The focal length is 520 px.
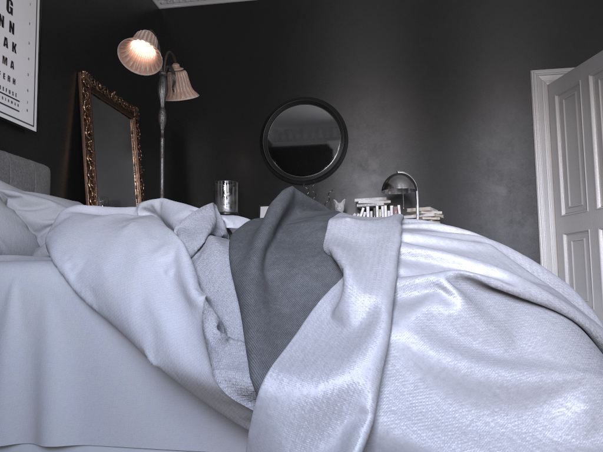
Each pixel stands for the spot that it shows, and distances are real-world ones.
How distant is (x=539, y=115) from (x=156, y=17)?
13.6 feet

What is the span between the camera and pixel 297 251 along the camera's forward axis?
1413 mm

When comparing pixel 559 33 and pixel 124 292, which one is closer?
pixel 124 292

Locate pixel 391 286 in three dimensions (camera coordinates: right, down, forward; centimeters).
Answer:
(21, 12, 121)

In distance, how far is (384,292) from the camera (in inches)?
47.0

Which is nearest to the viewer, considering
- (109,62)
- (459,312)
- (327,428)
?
(327,428)

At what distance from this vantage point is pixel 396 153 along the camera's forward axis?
209 inches

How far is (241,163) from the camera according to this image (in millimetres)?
5519

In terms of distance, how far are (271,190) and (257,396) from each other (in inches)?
175

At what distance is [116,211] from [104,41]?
128 inches

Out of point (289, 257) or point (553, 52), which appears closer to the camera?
point (289, 257)

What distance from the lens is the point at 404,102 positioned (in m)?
5.33

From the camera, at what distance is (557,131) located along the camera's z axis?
4.98m

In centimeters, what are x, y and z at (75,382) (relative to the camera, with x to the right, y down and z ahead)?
(-66, 42, 152)

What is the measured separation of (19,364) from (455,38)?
5.06 m

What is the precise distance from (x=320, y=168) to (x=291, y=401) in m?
4.42

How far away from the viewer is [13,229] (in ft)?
7.17

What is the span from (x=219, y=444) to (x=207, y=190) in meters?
4.31

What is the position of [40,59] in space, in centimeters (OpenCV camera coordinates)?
(-180, -122, 359)

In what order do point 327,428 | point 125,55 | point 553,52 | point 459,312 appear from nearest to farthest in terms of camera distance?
point 327,428 < point 459,312 < point 125,55 < point 553,52

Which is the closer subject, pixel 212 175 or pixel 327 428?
pixel 327 428

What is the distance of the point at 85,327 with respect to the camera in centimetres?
153

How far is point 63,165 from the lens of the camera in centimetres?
393
